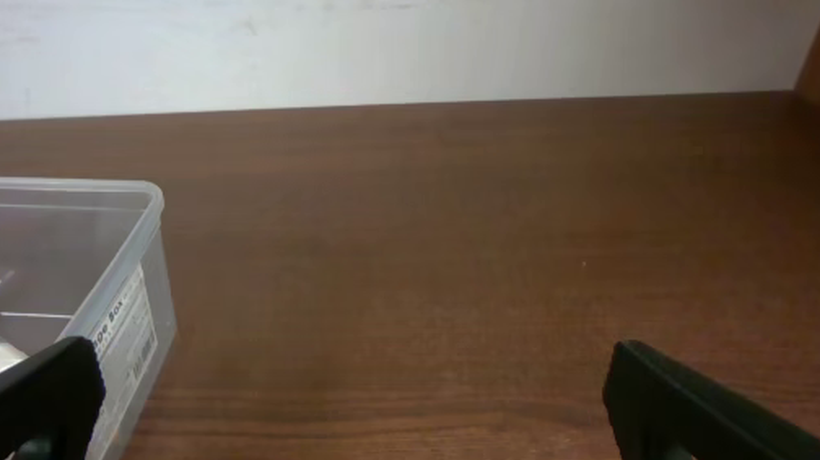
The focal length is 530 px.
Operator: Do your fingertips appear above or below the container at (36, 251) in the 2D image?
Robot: The fingertips appear below the container at (36, 251) in the 2D image.
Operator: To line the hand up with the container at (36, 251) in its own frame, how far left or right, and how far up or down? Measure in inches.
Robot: You'd move 7.3 inches left and 4.0 inches down.
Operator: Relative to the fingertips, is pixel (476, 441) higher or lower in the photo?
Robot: In the photo, pixel (476, 441) appears lower than the fingertips.
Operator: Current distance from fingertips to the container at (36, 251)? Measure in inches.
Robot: It measures 11.2 inches.
